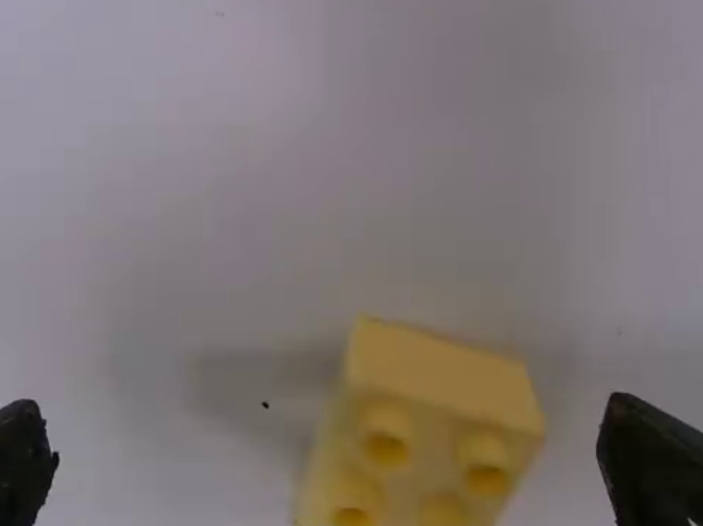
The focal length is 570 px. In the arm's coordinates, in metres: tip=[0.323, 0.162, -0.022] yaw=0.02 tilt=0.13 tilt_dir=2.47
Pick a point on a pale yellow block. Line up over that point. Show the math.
Pale yellow block: at (423, 445)
Going straight down, the gripper lands at: (324, 429)
Offset right in the image ≈ 0.016 m
Offset up in the image ≈ 0.002 m
Image right, in the arm's axes = (cos(yaw), sin(yaw)) = (cos(0.02), sin(0.02)) = (1.000, 0.020)
Image up, in the arm's axes = (-sin(yaw), cos(yaw)) = (-0.020, 1.000)
Move = offset right × image right + offset up × image up = 0.016 × (1.000, 0.020) + 0.002 × (-0.020, 1.000) = (0.016, 0.002) m
Target = tip + move = (0.323, 0.162) + (0.016, 0.002) = (0.339, 0.164) m
Distance to move = √(0.016² + 0.002²) = 0.016 m
Lined up before moving (within 0.02 m)? 0.016 < 0.02, so yes
